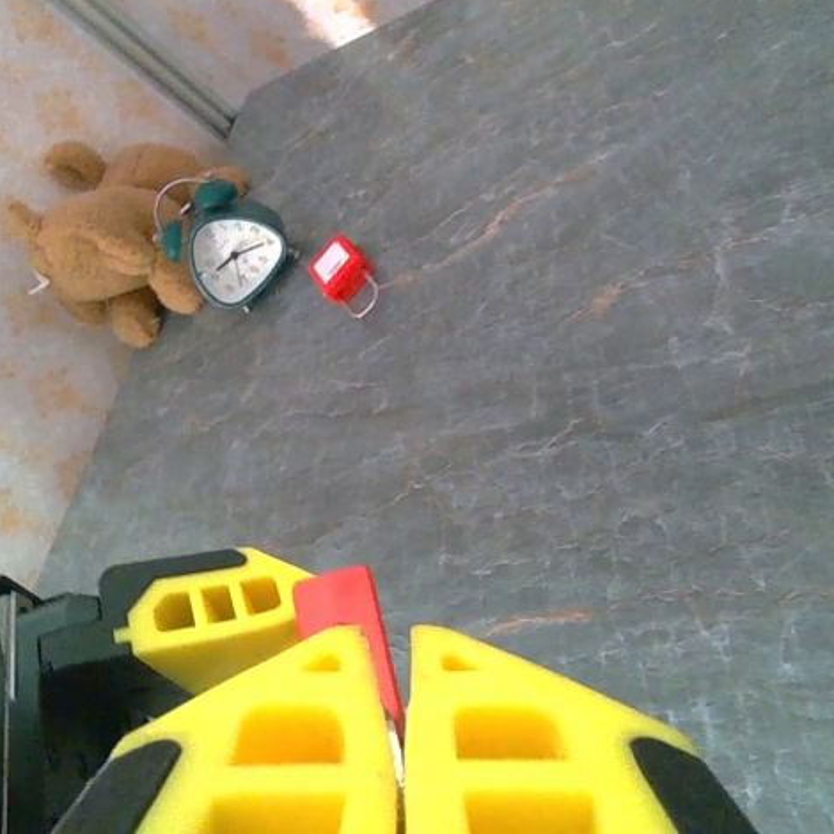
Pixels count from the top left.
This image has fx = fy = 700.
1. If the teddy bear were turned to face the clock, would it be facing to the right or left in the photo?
right
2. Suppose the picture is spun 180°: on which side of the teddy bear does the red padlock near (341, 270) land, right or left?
left
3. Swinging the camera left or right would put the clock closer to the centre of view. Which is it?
left
